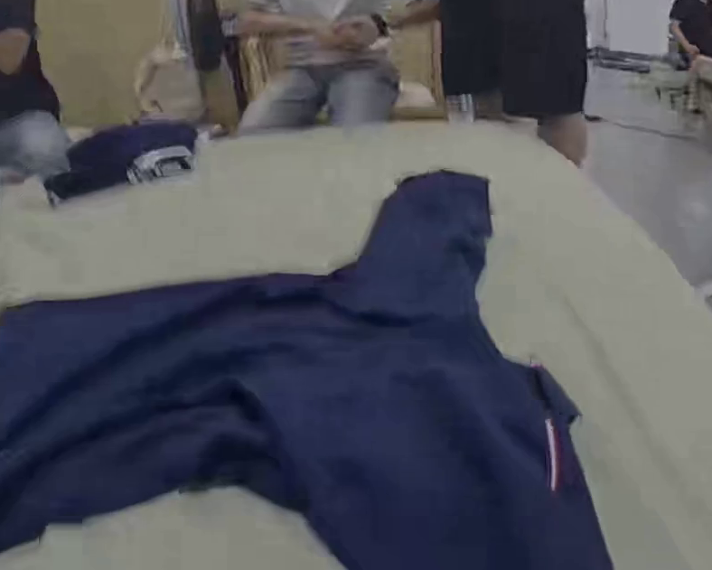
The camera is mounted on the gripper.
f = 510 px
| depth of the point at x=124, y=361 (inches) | 16.4 |
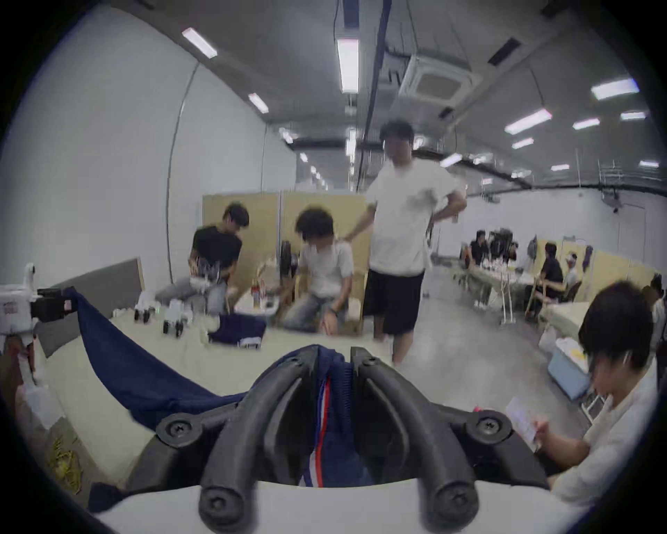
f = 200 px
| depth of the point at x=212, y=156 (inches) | 79.1 |
